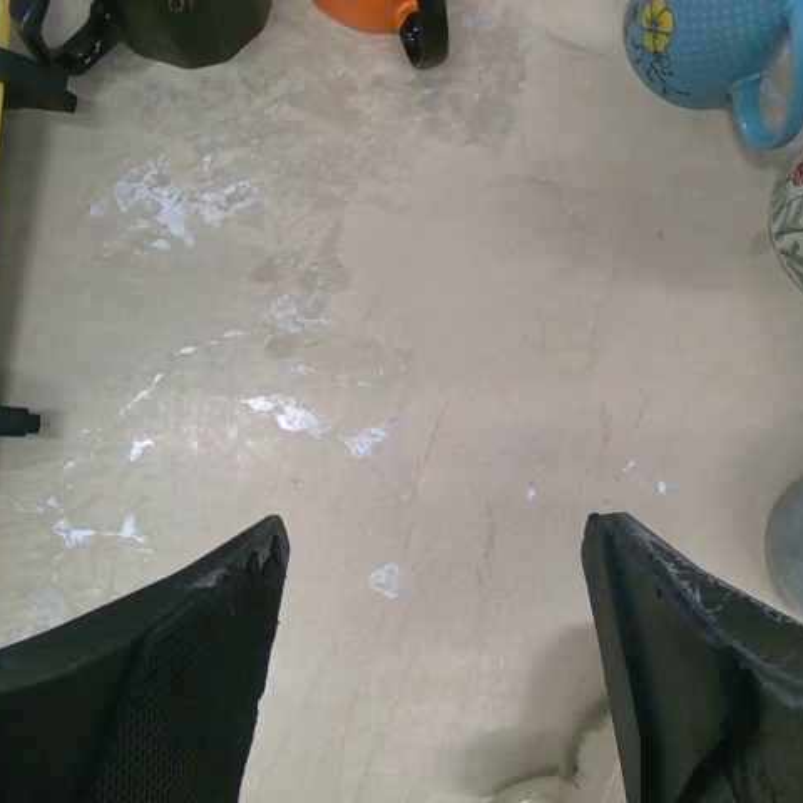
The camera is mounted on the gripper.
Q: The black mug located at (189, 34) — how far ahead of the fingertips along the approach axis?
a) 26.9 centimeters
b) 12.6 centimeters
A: a
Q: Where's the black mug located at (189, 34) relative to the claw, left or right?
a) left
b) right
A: a
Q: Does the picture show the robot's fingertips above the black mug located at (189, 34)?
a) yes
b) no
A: b
